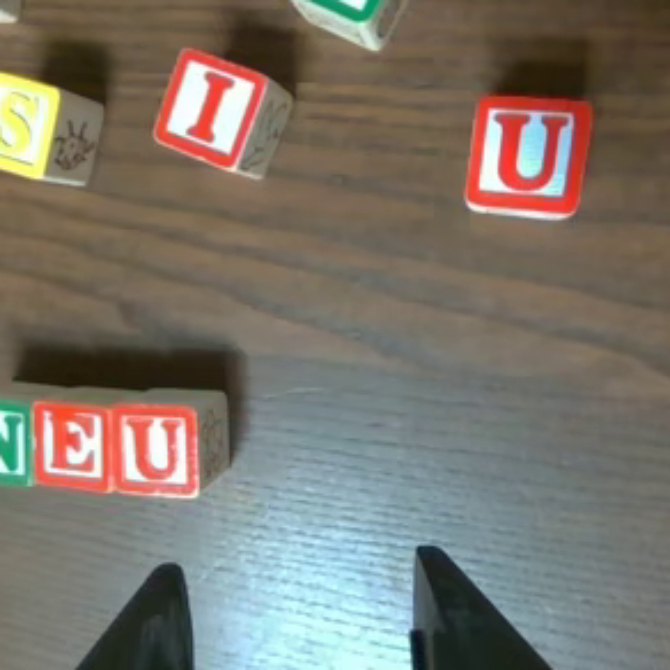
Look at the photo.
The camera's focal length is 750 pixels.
Prompt: If the robot visits the red-edged cube at pixel (533, 131) first and then the yellow cube at pixel (40, 127), which way does it travel between them, left or right?
Response: left

Prompt: Going to the yellow cube at pixel (40, 127) after the block at pixel (228, 108), would the gripper head left or right?
Response: left

Prompt: Measuring how far the block at pixel (228, 108) is from the red-edged cube at pixel (533, 131), with the tape's end hooked on the block at pixel (228, 108), which way does the tape run across the photo: left or right?
Response: right

